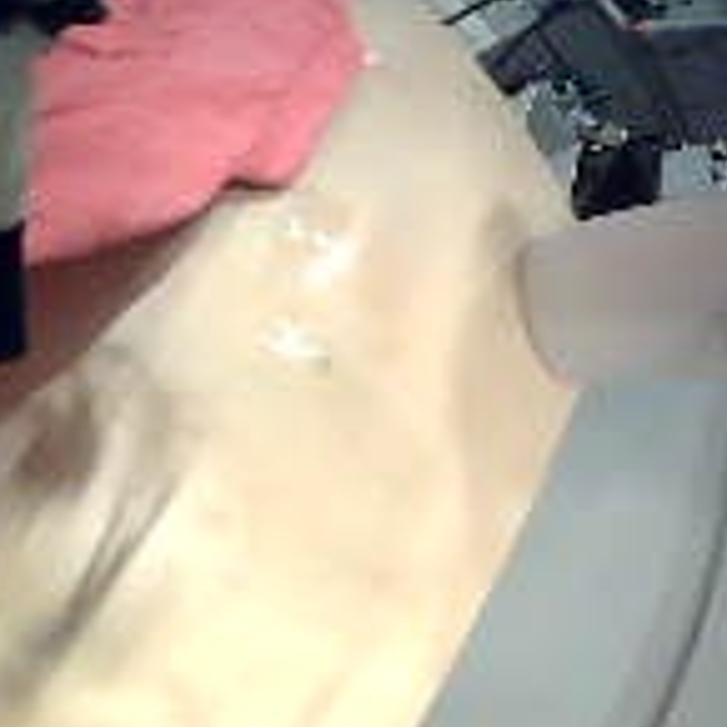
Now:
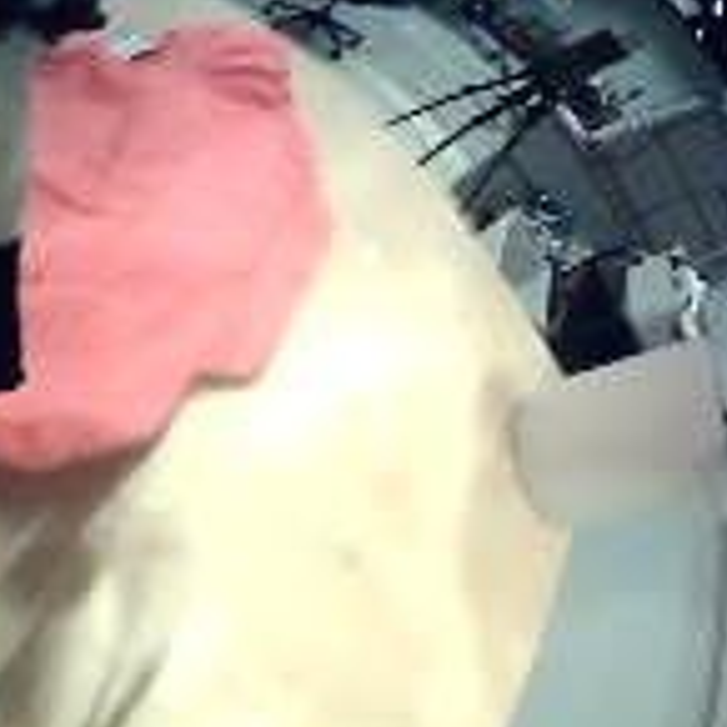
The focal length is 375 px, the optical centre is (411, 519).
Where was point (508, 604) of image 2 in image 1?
[506, 453]
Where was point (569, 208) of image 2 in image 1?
[603, 90]
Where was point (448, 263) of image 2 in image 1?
[463, 102]
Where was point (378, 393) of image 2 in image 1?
[369, 209]
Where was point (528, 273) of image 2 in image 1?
[558, 147]
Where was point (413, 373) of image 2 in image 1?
[410, 194]
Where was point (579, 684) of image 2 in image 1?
[574, 564]
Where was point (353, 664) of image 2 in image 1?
[333, 490]
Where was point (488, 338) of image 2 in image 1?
[498, 174]
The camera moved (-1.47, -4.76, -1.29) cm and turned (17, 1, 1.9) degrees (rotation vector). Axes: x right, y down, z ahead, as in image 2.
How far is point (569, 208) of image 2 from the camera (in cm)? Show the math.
In image 1: (603, 90)
Lens distortion: too large to triangulate
Estimated depth ≈ 141.5 cm
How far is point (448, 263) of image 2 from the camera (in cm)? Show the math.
In image 1: (463, 102)
Lens distortion: too large to triangulate
Estimated depth ≈ 36.4 cm
